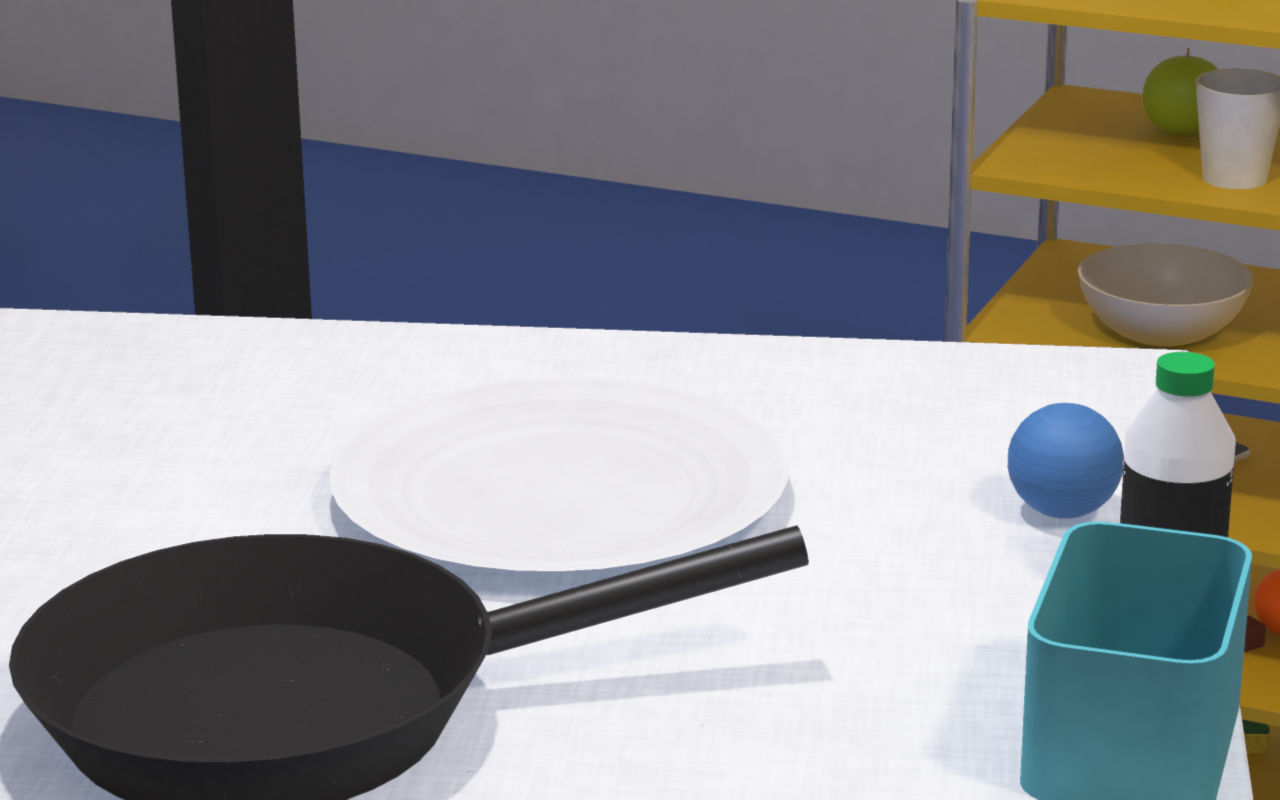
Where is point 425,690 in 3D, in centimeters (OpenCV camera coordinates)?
(-11.0, 14.9, 148.3)

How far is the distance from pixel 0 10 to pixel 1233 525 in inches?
124.15

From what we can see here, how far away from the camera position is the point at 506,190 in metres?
4.901

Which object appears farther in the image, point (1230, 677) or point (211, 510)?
point (211, 510)

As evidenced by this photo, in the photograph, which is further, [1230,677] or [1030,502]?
[1030,502]

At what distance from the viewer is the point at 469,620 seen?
4.865 ft

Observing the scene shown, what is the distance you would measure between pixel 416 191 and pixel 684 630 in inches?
134.26

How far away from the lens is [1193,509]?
152.4 centimetres

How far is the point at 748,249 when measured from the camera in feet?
15.187

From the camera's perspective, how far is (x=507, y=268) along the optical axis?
4.562 metres

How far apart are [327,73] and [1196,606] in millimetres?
3782

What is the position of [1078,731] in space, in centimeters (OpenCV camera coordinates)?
(20.7, 15.6, 136.4)

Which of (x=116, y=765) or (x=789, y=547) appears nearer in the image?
(x=116, y=765)

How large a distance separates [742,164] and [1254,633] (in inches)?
78.55

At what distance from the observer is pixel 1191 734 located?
53.12 inches

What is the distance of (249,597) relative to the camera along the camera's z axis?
1552 millimetres

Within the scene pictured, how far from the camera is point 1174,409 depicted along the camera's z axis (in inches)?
59.69
